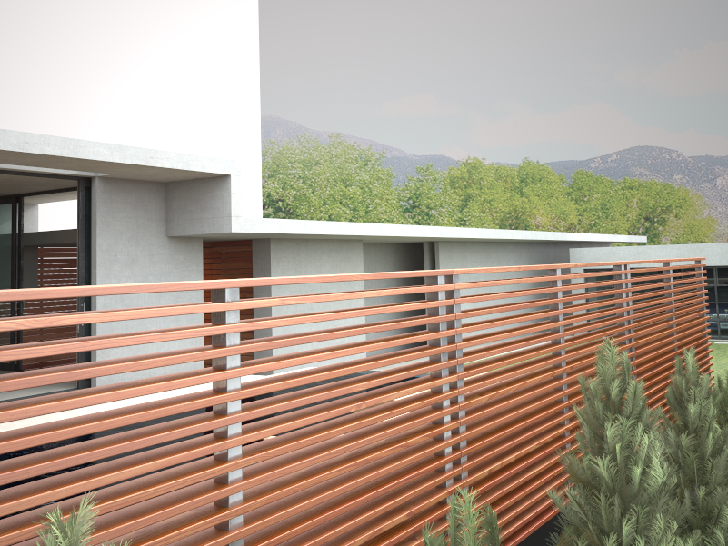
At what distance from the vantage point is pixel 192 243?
1405 cm

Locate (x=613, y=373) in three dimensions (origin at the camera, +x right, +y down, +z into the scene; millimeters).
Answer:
(1383, 553, 4584)

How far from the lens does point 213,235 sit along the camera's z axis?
45.4 ft

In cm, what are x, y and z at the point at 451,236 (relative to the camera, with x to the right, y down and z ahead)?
(206, -87, 1906)

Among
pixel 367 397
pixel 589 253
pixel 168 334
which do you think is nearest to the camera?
pixel 168 334

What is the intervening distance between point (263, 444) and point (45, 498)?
3.62ft

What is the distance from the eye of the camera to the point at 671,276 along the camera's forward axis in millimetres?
9124

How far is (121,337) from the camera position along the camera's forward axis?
2672 millimetres

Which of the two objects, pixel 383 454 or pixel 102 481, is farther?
pixel 383 454

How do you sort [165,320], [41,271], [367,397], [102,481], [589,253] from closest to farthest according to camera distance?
[102,481] < [367,397] < [165,320] < [41,271] < [589,253]

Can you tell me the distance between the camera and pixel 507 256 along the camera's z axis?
83.7 feet

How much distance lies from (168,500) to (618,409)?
2677 mm

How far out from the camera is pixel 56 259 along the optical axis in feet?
58.3

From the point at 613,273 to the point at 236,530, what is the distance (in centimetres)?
504

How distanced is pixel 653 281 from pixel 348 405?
74.3 feet

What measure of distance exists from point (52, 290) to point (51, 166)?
30.8 ft

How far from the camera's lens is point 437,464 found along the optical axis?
14.6 feet

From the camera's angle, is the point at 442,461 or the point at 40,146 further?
the point at 40,146

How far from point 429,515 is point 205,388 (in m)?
8.32

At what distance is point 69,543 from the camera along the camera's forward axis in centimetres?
157

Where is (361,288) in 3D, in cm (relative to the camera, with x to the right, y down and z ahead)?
(-6, 34, 1850)

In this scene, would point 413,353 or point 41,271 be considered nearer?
point 413,353

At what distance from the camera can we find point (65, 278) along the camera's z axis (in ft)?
59.0
